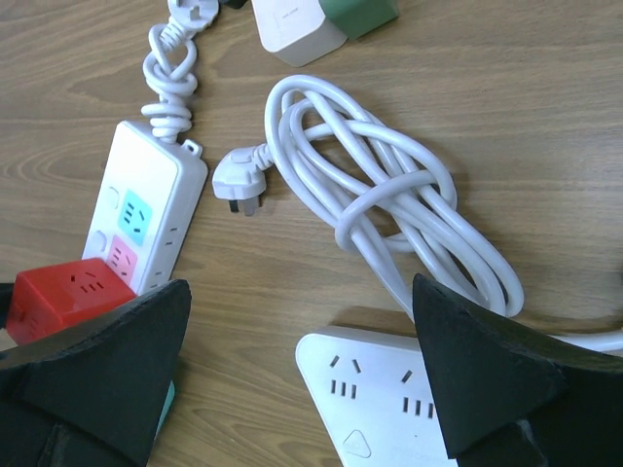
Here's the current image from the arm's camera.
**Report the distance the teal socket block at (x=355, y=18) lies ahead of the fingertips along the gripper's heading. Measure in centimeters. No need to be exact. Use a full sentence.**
The fingertips would come level with the teal socket block at (x=355, y=18) after a forward move of 13 centimeters.

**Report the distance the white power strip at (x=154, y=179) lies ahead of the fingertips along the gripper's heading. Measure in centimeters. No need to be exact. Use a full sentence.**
The fingertips would come level with the white power strip at (x=154, y=179) after a forward move of 13 centimeters.

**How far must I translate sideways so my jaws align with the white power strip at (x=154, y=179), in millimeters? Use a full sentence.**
Laterally, the white power strip at (x=154, y=179) lies away from the gripper tips by 110 millimeters to the left.

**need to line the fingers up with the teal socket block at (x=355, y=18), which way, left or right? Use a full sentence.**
Measured against the claw, the teal socket block at (x=355, y=18) lies right.

